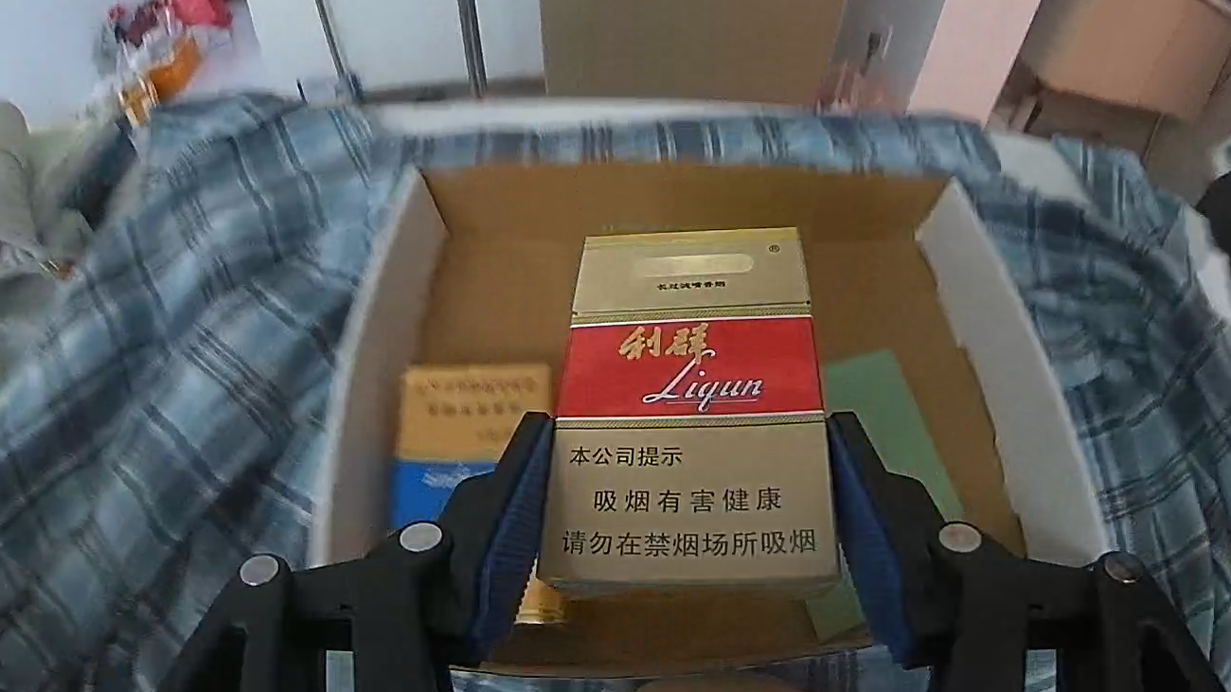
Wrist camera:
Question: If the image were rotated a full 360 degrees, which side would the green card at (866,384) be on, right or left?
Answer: right

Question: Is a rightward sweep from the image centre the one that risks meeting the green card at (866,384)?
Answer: yes

